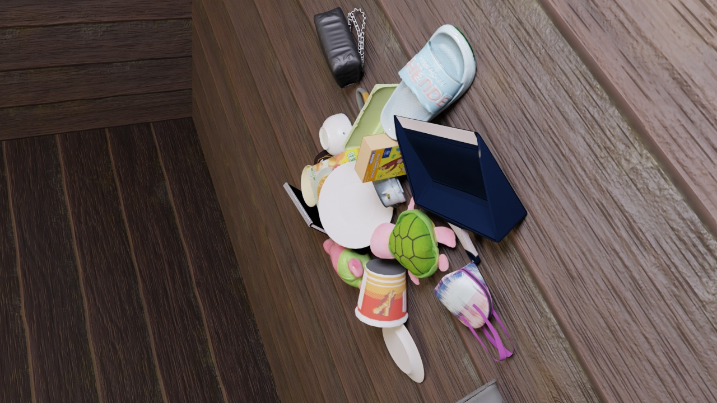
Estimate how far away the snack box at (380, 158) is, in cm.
101.7
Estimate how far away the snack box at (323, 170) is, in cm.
127.9
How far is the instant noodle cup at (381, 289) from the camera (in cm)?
119.5
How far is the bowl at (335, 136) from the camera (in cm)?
133.1
